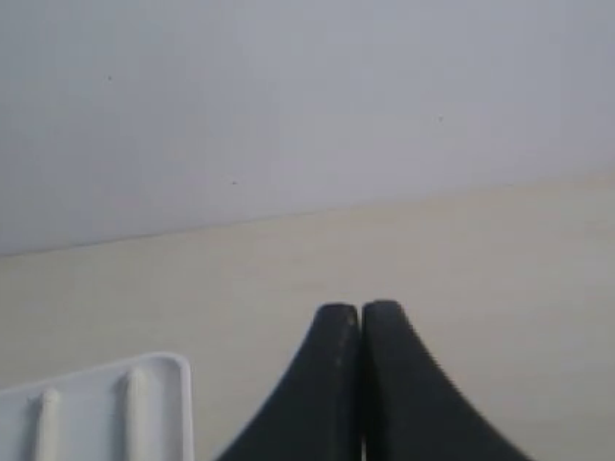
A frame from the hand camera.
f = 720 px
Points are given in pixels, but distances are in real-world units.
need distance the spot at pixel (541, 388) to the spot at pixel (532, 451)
5.1cm
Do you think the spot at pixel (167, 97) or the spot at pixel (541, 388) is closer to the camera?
The spot at pixel (541, 388)
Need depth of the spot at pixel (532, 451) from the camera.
39.4cm
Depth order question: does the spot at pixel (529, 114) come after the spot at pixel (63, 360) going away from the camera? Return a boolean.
True
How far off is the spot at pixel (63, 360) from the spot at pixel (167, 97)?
24.5cm
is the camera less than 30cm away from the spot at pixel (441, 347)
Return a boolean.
False
